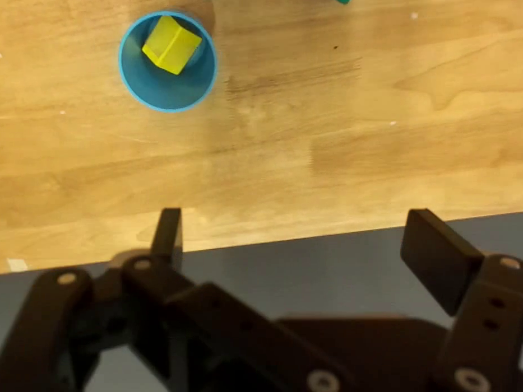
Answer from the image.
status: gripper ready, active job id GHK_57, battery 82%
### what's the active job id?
GHK_57

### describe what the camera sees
A black gripper hangs over the edge of a light wooden surface, with a blue cup holding a yellow block near the top left and a bit of something green at the top edge.

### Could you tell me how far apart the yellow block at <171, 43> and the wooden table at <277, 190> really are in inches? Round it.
My estimate is 8 inches.

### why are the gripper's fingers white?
They aren't white, the gripper's fingers are black.

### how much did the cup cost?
Can't tell from the photo.

